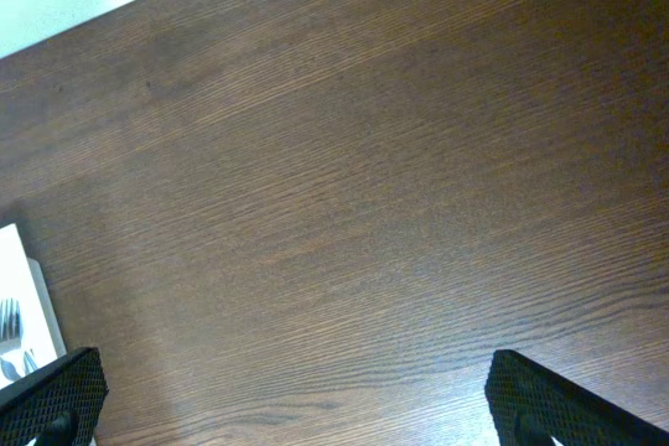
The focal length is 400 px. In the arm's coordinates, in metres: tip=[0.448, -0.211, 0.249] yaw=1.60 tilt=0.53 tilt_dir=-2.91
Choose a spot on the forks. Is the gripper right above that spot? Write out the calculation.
Forks: at (10, 335)
Spot straight below the gripper: (326, 289)
Gap right in the picture ≈ -0.283 m
Gap up in the picture ≈ -0.046 m
Picture right, in the arm's axes = (cos(yaw), sin(yaw)) = (cos(1.60), sin(1.60)) = (-0.029, 1.000)
Picture up, in the arm's axes = (-sin(yaw), cos(yaw)) = (-1.000, -0.029)
Move = gap right × picture right + gap up × picture up = -0.283 × (-0.029, 1.000) + (-0.046) × (-1.000, -0.029) = (0.054, -0.282) m
Goal = tip + move = (0.448, -0.211) + (0.054, -0.282) = (0.502, -0.493) m
Distance to move = √(0.054² + (-0.282)²) = 0.287 m
Lined up (within 0.02 m)? 0.287 ≥ 0.02, so no
